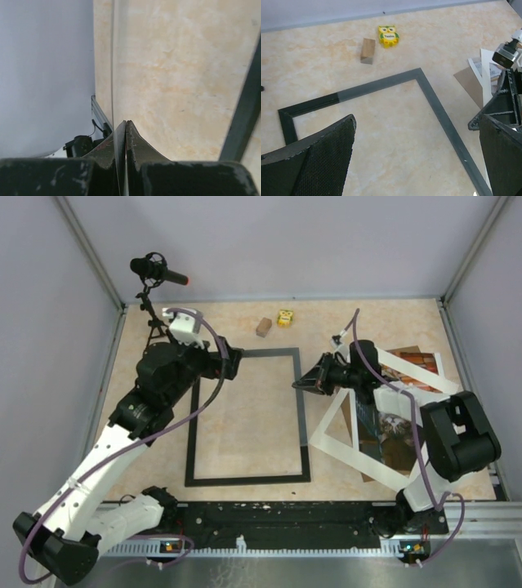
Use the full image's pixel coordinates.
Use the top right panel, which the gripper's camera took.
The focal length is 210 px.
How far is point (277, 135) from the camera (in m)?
0.411
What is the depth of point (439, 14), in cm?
69.7
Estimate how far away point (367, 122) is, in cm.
46.3
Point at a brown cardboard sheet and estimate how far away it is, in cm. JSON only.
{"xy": [465, 81], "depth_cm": 58.1}
